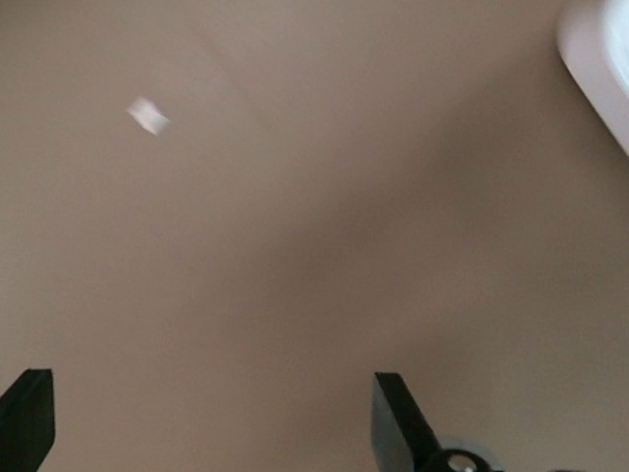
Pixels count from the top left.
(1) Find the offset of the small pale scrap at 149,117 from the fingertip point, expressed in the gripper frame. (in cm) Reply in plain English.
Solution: The fingertips need to go 9.3 centimetres left, 9.2 centimetres up and 40.3 centimetres forward.
